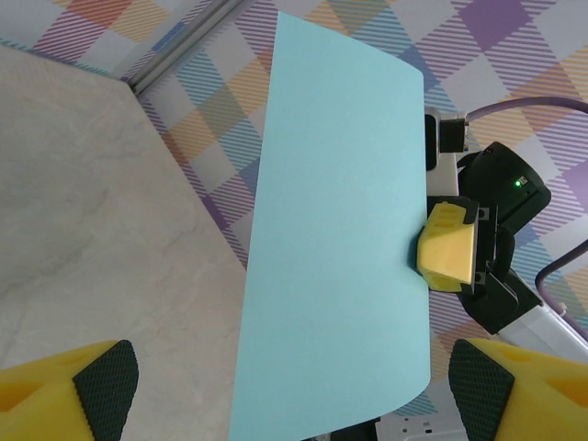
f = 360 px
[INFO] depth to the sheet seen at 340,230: 0.174 m
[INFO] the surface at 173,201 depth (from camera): 0.663 m
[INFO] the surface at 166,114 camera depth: 0.836 m
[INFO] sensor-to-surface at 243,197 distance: 0.821 m
